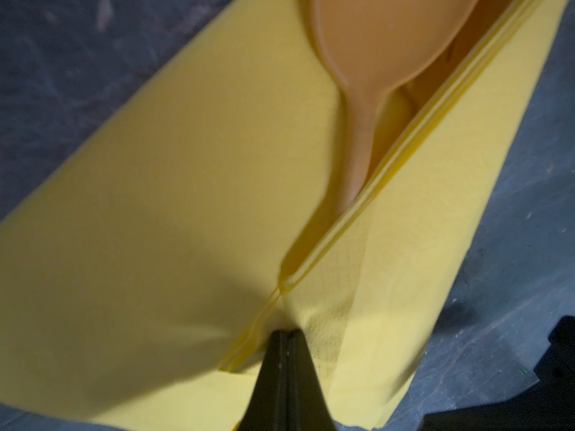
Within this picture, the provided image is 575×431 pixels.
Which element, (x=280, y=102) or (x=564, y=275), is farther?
(x=564, y=275)

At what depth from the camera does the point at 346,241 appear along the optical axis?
8.0cm

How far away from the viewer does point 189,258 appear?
0.069 meters

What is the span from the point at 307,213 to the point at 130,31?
0.057 metres

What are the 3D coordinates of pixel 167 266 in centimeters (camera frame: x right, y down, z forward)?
(-3.3, 1.3, 6.8)

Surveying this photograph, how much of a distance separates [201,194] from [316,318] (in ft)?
0.196

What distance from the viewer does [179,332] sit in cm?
7.8

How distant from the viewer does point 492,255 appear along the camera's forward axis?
135mm

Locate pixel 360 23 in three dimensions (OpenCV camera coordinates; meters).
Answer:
(0.017, -0.041, 0.054)

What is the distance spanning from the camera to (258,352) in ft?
0.294

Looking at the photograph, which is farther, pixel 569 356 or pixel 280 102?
pixel 569 356

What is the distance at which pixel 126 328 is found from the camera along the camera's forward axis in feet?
0.232

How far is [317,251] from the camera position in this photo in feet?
0.262

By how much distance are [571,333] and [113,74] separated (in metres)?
0.203

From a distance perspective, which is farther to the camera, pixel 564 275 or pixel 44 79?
pixel 564 275

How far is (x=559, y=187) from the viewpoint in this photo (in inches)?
5.21

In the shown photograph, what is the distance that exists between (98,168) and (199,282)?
0.038m
